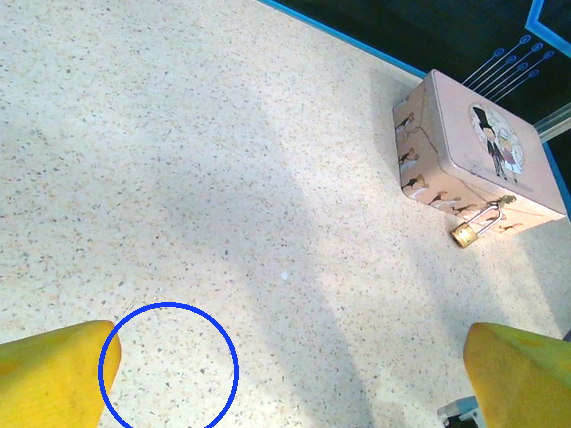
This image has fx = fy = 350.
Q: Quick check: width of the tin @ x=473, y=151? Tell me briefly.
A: About 11.1 inches across.
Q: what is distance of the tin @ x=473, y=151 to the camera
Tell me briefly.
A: Roughly 17.9 inches.
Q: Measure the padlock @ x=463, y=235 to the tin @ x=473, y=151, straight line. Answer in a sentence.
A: They're about 4.6 inches apart.
